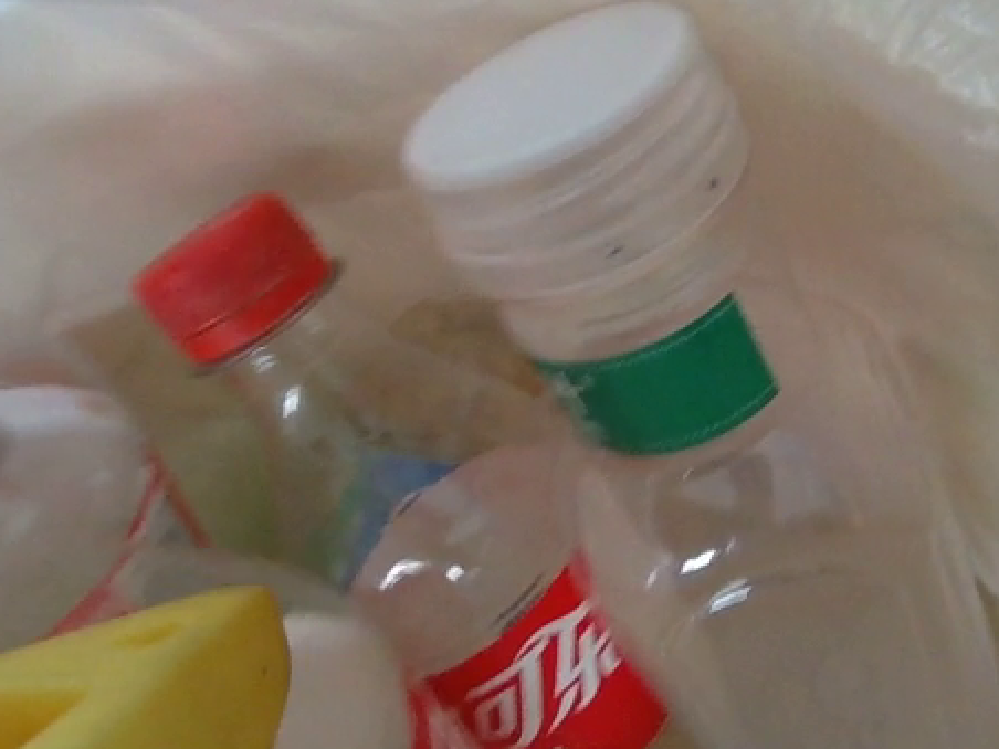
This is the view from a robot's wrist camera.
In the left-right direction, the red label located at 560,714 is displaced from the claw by 0.6 inches left.
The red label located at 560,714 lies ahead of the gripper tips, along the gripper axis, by 1.8 inches.
